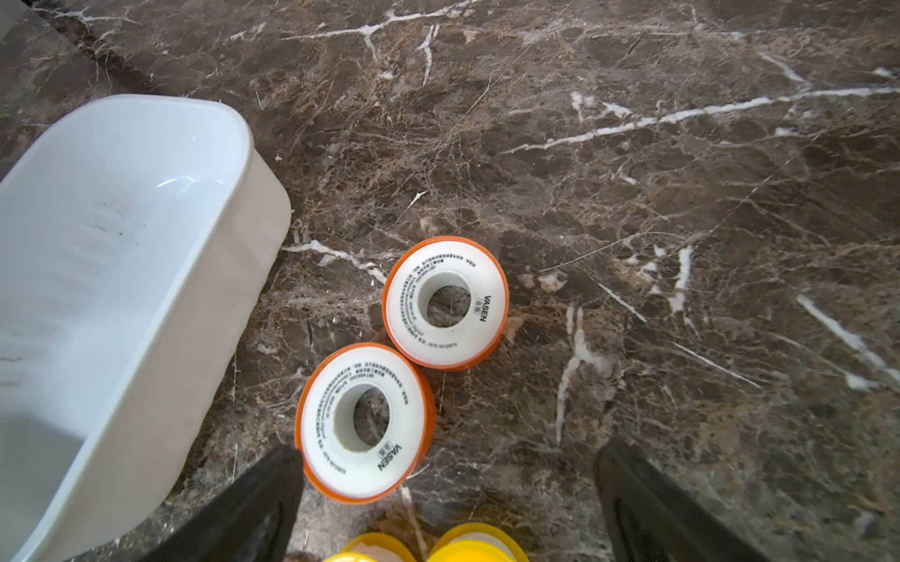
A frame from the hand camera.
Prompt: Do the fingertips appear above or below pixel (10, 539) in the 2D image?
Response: above

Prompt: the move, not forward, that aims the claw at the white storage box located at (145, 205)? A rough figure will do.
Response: left 9 inches / up 1 inch

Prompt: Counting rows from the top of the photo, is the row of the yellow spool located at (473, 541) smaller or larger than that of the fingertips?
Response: larger

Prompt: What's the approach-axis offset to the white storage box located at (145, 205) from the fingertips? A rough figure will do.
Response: 7 inches

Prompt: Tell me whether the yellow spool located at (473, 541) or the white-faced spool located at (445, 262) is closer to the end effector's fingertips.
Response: the yellow spool

